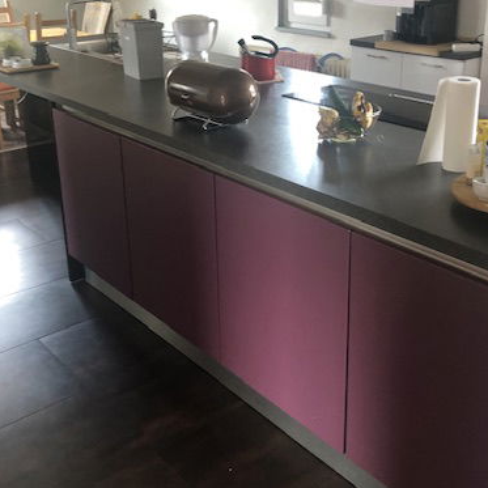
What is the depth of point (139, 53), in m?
3.261
